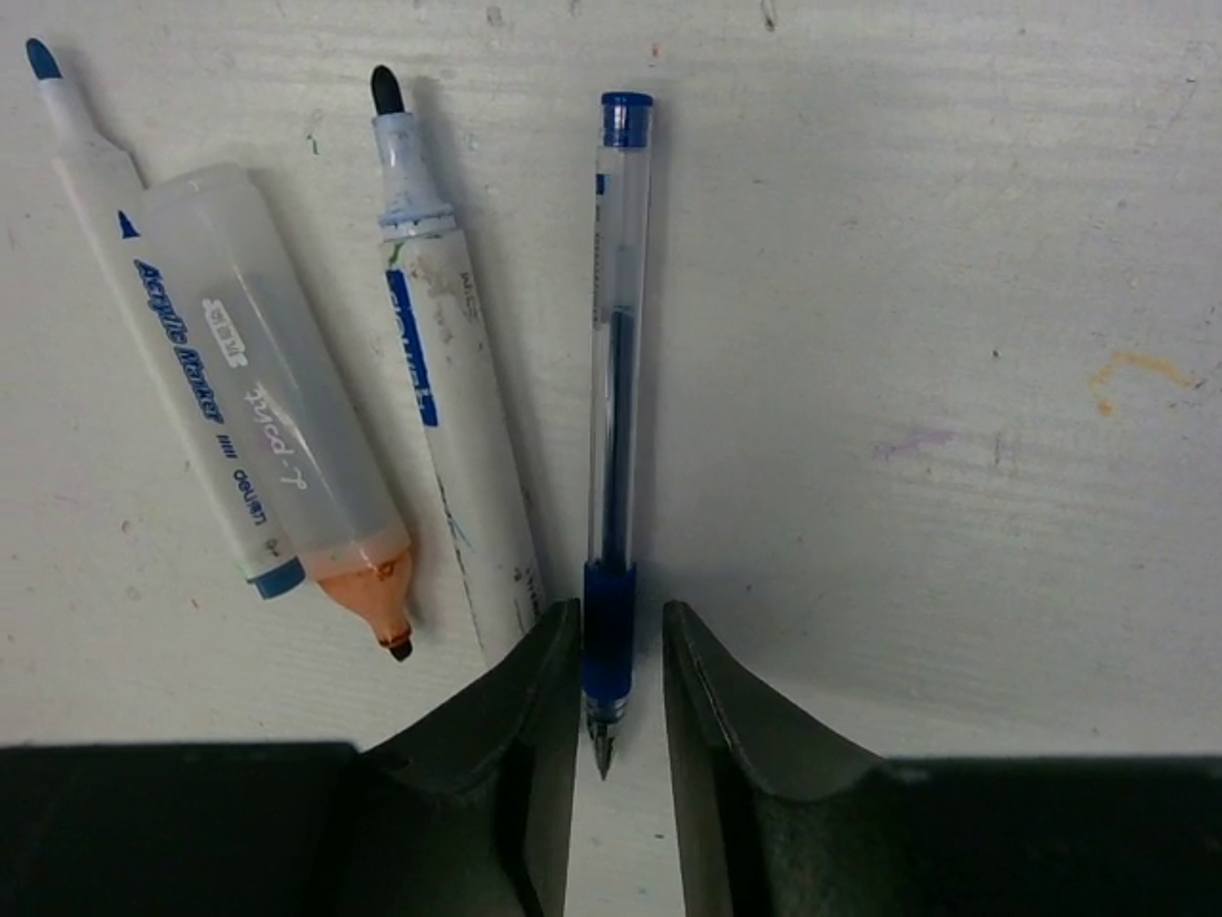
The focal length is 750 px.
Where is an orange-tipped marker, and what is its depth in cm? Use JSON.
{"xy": [268, 430], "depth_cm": 14.1}
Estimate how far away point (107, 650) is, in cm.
19.2
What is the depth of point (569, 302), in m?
0.14
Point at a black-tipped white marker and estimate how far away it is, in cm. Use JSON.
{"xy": [453, 430], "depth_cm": 13.6}
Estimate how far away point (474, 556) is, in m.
0.14
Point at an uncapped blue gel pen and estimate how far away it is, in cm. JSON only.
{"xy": [615, 383], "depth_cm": 13.3}
